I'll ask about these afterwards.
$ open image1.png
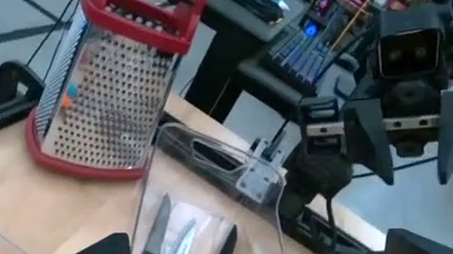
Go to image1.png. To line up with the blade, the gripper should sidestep left.
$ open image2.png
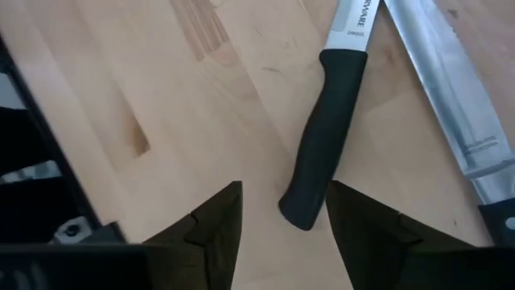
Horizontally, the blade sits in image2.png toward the right.
